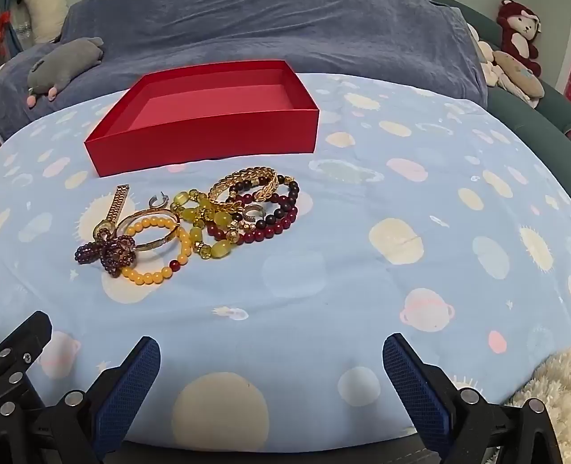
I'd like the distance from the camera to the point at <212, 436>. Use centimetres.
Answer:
11.2 cm
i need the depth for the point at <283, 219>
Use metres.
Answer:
0.211 m
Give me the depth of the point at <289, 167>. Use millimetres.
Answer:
265 mm
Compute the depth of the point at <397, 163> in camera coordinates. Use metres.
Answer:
0.286 m
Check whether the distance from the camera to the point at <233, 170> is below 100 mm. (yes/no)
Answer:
No
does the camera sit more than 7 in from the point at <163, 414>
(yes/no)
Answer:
No
